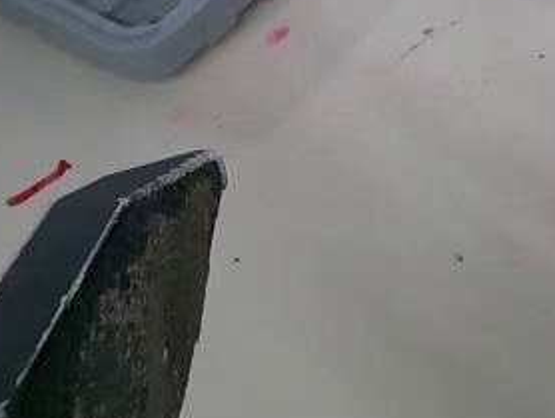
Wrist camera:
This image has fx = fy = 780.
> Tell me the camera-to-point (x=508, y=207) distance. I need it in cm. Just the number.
21.6
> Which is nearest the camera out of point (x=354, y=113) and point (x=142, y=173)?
point (x=142, y=173)
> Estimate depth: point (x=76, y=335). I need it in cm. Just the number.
6.6
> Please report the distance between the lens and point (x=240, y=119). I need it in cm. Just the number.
24.9
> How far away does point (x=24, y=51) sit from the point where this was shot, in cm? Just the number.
27.5
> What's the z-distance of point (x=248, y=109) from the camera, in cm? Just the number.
25.1
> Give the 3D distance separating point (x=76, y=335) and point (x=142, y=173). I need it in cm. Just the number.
2.7
